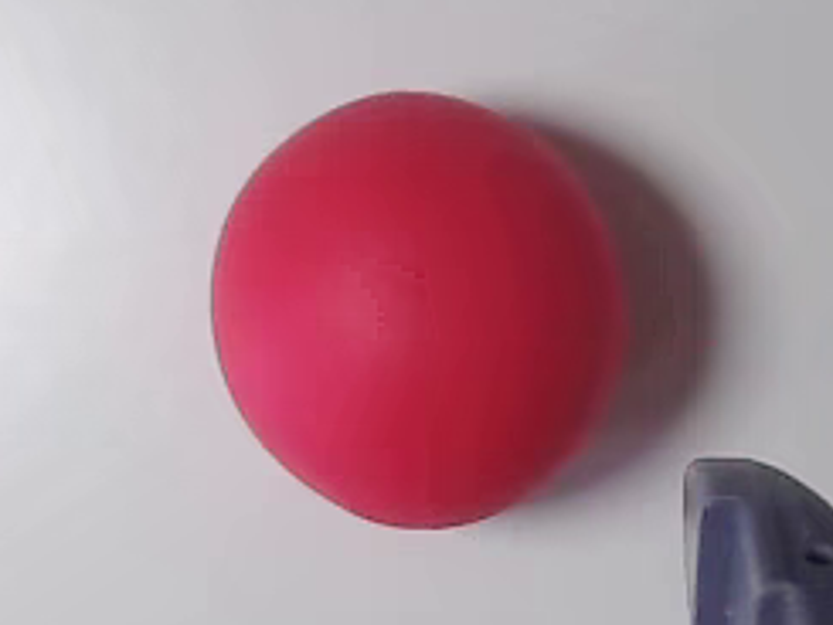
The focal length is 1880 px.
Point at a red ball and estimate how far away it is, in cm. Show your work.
Position in the image: (419, 320)
Endpoints: (269, 158), (567, 456)
Span in pixels = sqrt((567 - 269)^2 + (456 - 158)^2) = 421 px
Actual span ≈ 5.9 cm
Distance = focal length * actual span / span in pixels = 1880 * 5.9 / 421 = 26.3 cm
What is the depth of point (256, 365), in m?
0.251
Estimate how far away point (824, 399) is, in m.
0.300
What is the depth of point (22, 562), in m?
0.293
